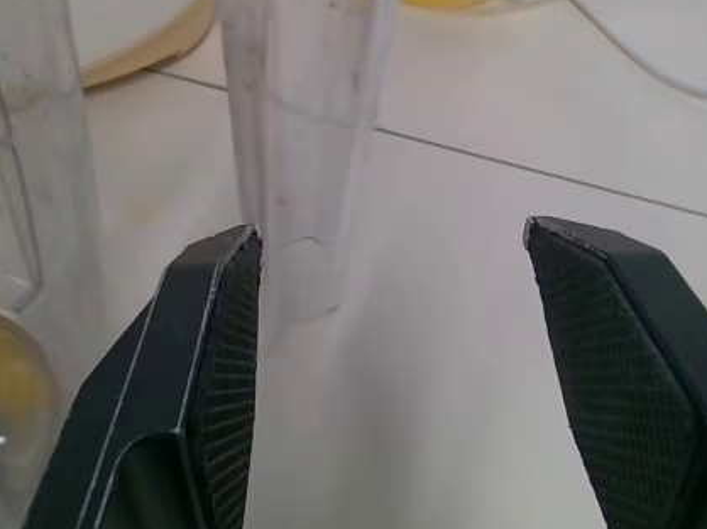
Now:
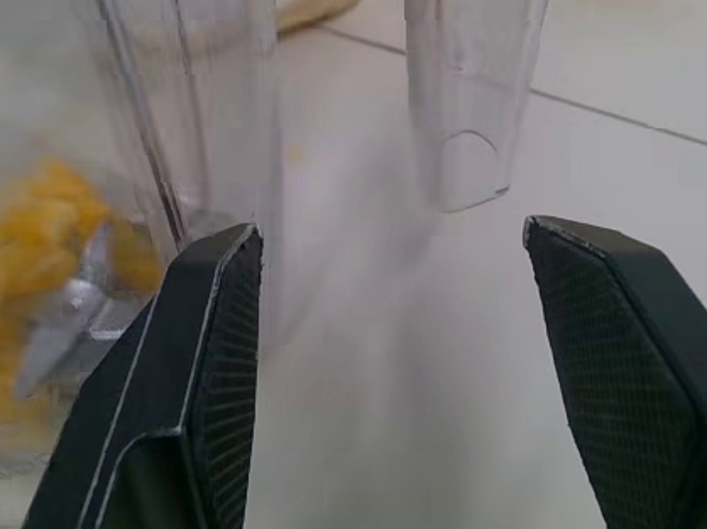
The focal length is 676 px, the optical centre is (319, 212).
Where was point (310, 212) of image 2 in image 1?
[149, 271]
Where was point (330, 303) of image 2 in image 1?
hidden
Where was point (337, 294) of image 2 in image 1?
hidden
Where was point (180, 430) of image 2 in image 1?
on the gripper
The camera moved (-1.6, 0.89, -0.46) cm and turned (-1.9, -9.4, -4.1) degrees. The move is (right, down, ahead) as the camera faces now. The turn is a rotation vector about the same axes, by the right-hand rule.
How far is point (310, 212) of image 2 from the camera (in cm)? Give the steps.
Match in image 1: (149, 271)
Lens distortion: small
With the camera's turn undone = (149, 271) rotated by (1.9, 9.4, 4.1) degrees = (261, 239)
Shift in x = 261 − 310 = -49 px
Pixels from centre = 261 − 319 = -58 px
Depth = (focal length × move right − pixels from centre × move ahead) ÷ shift = (676 × (-1.6) − (-58) × (-0.46)) ÷ (-49) = (-1081.6 − 26.68) ÷ (-49) = -1108.28 ÷ (-49) = 22.6 cm
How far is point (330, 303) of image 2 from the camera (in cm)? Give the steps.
Match in image 1: hidden, so can't triangulate
Depth ≈ 19.9 cm
